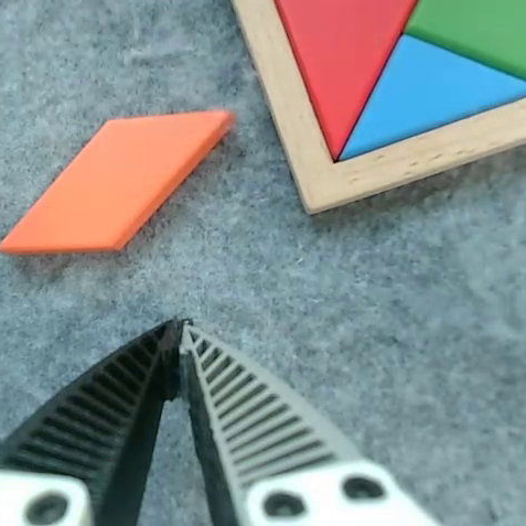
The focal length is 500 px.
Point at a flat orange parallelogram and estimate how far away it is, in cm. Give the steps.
Pixel: (114, 182)
Edges: (81, 150), (152, 215)
Size in the image = √((152 - 81)² + (215 - 150)²) = 96 px
Physical size ≈ 2.6 cm
Distance = focal length · physical size / size in the image = 500 · 2.6 / 96 = 13.5 cm
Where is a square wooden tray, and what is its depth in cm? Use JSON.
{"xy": [283, 96], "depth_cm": 12.6}
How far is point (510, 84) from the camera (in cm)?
11.6
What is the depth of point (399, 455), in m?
0.123
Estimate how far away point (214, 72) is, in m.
0.139
